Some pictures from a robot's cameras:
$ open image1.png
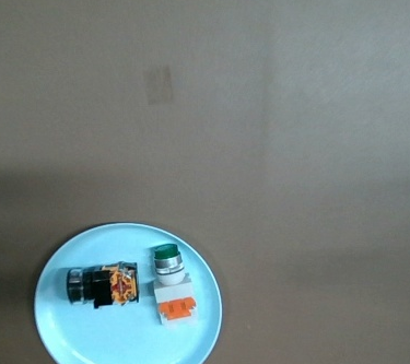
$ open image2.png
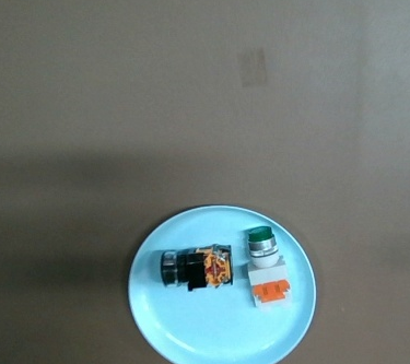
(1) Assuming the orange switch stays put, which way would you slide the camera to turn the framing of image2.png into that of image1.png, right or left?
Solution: right
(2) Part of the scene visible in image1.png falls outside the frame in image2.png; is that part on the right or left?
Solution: right
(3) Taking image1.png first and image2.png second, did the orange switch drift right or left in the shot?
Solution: right
